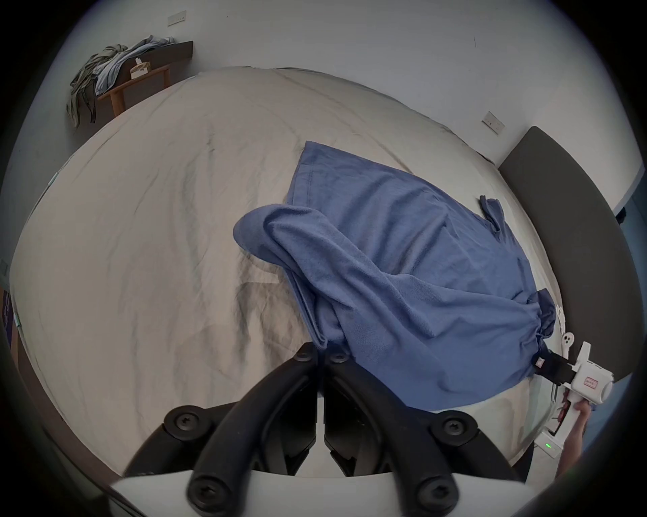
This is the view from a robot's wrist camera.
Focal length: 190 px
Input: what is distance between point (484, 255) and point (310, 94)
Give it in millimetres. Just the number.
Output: 666
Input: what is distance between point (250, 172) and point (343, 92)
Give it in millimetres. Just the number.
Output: 691
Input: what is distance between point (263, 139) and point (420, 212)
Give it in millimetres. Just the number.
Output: 287
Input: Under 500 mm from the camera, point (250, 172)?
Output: Yes
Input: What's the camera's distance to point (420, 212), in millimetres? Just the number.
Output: 268
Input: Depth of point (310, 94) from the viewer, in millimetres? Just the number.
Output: 475
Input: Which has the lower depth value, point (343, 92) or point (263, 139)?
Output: point (263, 139)
